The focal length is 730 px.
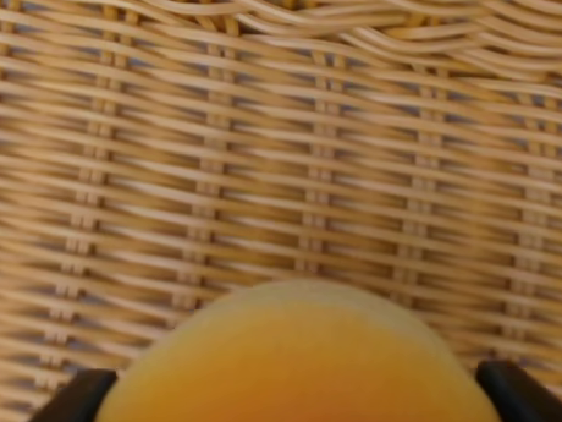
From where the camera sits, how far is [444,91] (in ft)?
0.533

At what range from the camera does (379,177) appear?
0.163m

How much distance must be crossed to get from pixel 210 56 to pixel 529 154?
73 millimetres

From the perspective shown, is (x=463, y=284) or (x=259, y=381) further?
(x=463, y=284)

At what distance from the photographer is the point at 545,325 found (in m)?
0.164

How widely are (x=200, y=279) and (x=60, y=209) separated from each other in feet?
0.112

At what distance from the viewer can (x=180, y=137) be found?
0.530 feet

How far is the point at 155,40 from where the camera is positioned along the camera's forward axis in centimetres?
16.0

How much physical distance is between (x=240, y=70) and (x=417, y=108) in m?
0.040

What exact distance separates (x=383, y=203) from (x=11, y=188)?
0.267 ft

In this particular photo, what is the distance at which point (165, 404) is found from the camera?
0.316 feet

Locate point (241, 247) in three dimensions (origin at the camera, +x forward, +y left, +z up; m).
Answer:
(0.162, 0.009, -0.008)

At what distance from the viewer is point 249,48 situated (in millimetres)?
159

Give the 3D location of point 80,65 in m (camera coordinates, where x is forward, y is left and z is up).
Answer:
(0.160, 0.043, 0.031)

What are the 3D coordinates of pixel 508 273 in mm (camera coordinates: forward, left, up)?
(163, -50, -14)

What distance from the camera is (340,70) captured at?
0.525 ft

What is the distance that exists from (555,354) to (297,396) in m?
0.091

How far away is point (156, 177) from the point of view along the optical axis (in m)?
0.161

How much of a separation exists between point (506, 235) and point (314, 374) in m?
0.084

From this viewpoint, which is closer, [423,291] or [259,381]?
[259,381]
